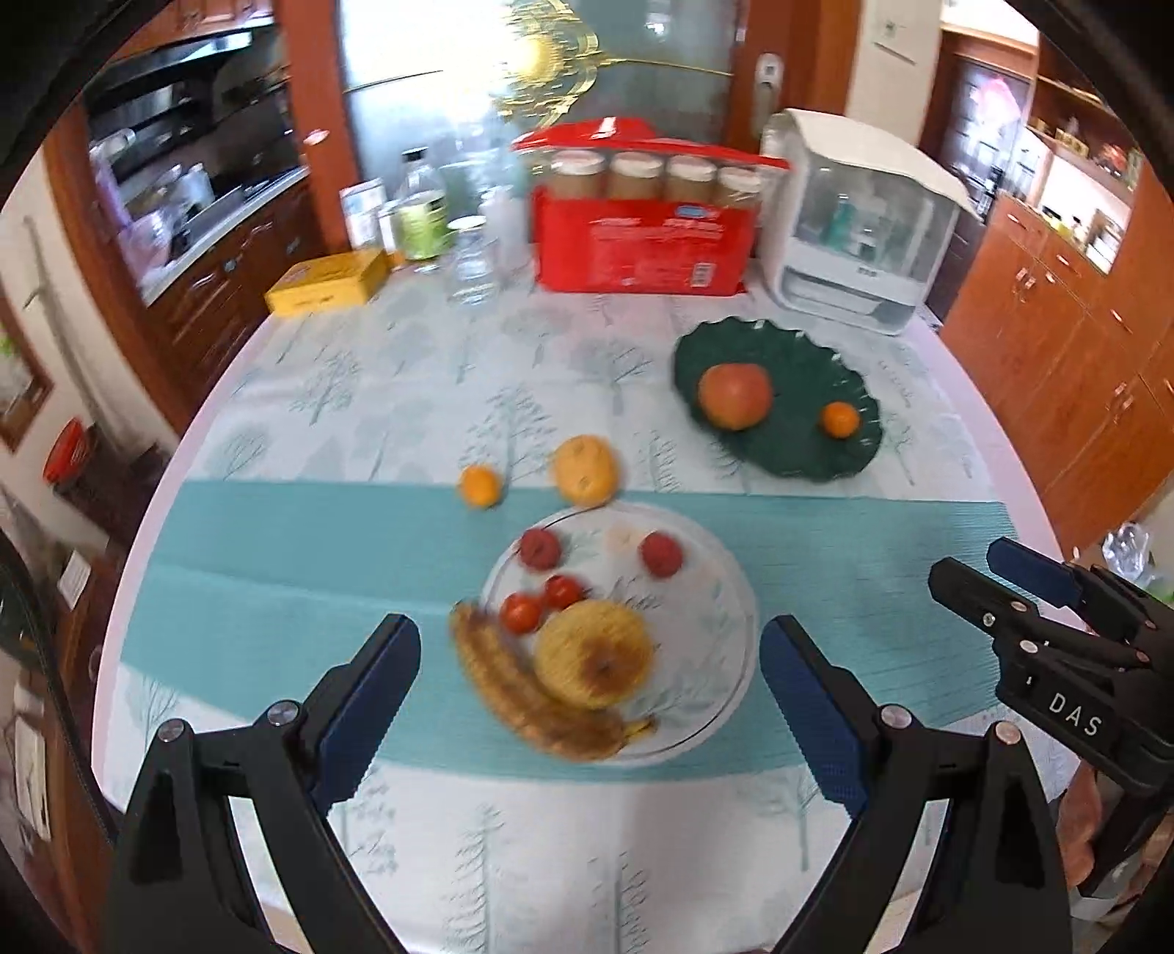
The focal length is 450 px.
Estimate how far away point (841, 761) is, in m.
0.065
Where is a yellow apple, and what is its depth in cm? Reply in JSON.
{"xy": [593, 652], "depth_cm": 24.3}
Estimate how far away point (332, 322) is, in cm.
52.4
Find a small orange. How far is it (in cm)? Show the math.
Location: (479, 486)
Edges: (457, 486), (503, 486)
Apparent span = 503 - 457 = 46 px
Real span ~ 3.7 cm
Distance = focal length * real span / apparent span = 450 * 3.7 / 46 = 36.2 cm
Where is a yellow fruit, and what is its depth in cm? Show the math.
Location: (582, 470)
Edges: (571, 437), (602, 505)
Apparent span = sqrt((602 - 571)**2 + (505 - 437)**2) = 75 px
Real span ~ 5.5 cm
Distance = focal length * real span / apparent span = 450 * 5.5 / 75 = 33.0 cm
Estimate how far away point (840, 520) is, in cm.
36.0
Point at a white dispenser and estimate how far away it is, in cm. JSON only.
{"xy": [858, 243], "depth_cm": 44.8}
